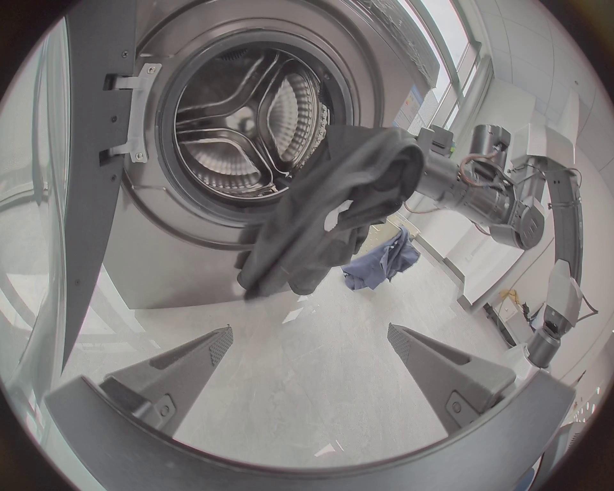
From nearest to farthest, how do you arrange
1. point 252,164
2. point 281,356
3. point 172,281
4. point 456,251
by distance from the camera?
point 172,281, point 281,356, point 252,164, point 456,251

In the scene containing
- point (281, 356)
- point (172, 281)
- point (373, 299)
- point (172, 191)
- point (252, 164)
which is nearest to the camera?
point (172, 191)

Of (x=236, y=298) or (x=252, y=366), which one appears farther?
(x=236, y=298)

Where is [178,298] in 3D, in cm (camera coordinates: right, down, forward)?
(-32.5, 13.5, 34.7)

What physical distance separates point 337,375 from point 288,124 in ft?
2.65

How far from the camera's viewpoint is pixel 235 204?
32.3 centimetres

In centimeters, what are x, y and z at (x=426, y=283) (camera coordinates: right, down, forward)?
(103.2, 33.2, 122.4)

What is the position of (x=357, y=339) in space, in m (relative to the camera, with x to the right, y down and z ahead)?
(0.187, 0.352, 0.552)

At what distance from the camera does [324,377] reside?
1.323ft

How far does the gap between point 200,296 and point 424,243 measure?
8.179ft

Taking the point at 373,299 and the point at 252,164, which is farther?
the point at 373,299

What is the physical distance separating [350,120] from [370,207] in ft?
0.69

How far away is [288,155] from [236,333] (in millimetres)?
600

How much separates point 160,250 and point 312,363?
0.48 m

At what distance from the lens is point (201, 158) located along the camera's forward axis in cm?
40.8

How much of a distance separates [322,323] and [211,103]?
758 mm

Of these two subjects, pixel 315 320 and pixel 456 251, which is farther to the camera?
pixel 456 251

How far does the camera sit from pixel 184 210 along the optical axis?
23.3cm

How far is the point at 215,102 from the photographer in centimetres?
31.8

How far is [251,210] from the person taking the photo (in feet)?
1.05

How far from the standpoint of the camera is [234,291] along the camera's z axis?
436mm

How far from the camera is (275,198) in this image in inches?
14.33

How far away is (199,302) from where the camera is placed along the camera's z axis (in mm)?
398
